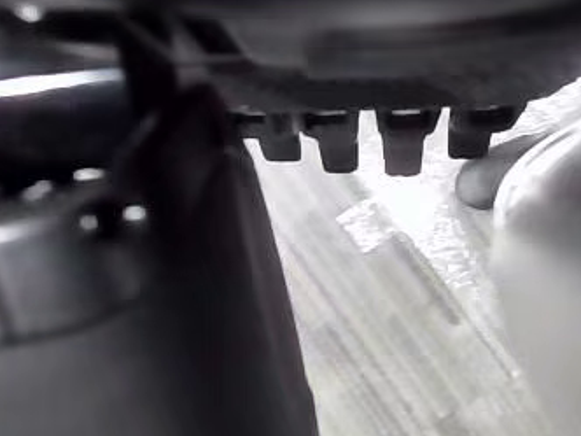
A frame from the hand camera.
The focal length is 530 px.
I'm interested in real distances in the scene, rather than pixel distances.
<question>How far apart, point to point, are the spot at pixel (377, 338) and the spot at pixel (191, 221)?</question>
<answer>I'd say 63.9 cm.</answer>
<question>Tell me the distance from the viewpoint to the spot at pixel (455, 146).</question>
<answer>Around 12.0 cm.</answer>
<question>Note to self: check how much farther the spot at pixel (389, 139) is from the camera than the spot at pixel (191, 221).</question>
<answer>Something like 6.4 cm.</answer>
<question>How far off is the spot at pixel (198, 417) from whoever took this picture?</question>
<answer>The depth is 5.4 cm.</answer>
<question>Next, the distance between the spot at pixel (296, 212) and the spot at pixel (455, 146).</question>
<answer>Somewhere around 54.2 cm.</answer>
